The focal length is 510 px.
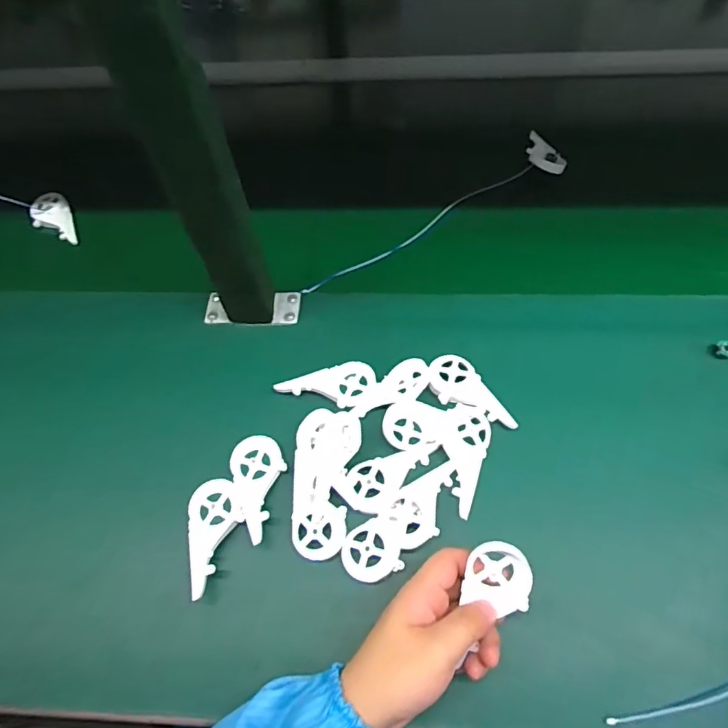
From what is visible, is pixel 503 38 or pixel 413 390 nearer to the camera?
pixel 413 390

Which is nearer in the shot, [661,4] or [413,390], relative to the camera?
[413,390]

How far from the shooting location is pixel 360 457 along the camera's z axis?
44.6cm

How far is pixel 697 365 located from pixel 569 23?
107.7 cm

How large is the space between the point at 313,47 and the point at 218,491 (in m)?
1.044

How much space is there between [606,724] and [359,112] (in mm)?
1264

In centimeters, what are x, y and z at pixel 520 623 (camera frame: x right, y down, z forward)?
(12.3, 20.4, 39.8)

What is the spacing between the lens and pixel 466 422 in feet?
1.490

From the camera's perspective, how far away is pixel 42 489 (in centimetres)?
75.6

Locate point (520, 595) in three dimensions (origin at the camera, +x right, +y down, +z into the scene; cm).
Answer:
(10.9, 16.0, 35.1)

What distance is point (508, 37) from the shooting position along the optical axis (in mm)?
1220

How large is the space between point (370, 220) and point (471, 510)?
364 mm

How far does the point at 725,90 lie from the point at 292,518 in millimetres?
1283

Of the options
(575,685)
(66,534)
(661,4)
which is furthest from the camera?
(661,4)

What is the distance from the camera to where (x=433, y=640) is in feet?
1.066

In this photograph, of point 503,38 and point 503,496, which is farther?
point 503,38

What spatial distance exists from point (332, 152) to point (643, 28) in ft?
2.533

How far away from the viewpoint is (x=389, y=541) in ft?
1.336

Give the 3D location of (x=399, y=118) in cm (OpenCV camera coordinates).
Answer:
(8.8, -61.3, 126.4)

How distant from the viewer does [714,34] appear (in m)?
1.154

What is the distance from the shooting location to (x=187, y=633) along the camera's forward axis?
15.47 inches

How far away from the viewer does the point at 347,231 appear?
0.598 m

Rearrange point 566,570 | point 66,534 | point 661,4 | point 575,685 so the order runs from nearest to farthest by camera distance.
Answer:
1. point 575,685
2. point 566,570
3. point 66,534
4. point 661,4
